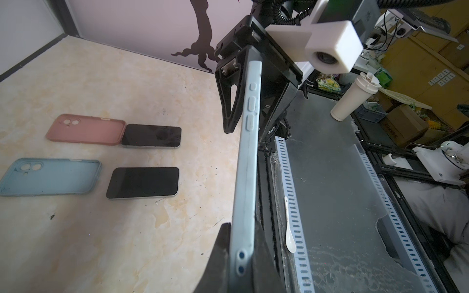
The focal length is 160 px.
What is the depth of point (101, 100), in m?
0.486
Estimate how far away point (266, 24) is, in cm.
19.0
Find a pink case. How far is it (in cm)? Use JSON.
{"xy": [72, 128], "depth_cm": 41.3}
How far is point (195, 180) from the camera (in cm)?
42.6
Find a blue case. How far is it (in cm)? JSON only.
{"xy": [44, 178], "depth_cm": 34.2}
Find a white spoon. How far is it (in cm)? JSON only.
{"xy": [289, 238], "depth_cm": 39.4}
